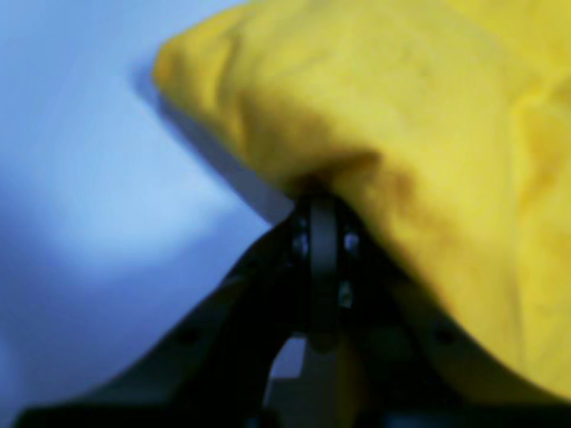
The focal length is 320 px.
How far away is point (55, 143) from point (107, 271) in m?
0.05

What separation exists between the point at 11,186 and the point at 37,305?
4.3cm

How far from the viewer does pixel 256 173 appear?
0.12 m

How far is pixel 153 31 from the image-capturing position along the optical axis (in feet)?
0.43

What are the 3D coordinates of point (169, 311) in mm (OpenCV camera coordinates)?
(-40, 34, 118)

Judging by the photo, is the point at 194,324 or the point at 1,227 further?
the point at 1,227

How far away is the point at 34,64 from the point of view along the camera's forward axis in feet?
0.42

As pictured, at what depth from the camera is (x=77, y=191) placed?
4.88 inches

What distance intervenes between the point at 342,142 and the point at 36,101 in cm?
11.3

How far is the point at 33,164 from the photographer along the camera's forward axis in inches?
4.94

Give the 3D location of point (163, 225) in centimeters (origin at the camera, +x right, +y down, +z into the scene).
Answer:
(-4.4, 0.4, 12.2)

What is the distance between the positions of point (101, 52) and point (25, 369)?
11.6cm

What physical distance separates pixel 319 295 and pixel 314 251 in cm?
1.3

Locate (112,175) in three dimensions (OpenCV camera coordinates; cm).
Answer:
(-6.2, -1.4, 12.4)

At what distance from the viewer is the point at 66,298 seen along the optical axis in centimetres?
12.0

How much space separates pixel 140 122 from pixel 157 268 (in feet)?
0.18

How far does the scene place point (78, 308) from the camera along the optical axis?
0.12 m

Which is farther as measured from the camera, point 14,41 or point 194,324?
point 14,41

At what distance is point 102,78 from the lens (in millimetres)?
128

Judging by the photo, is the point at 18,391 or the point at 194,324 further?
the point at 18,391

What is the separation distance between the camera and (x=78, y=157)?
125 mm
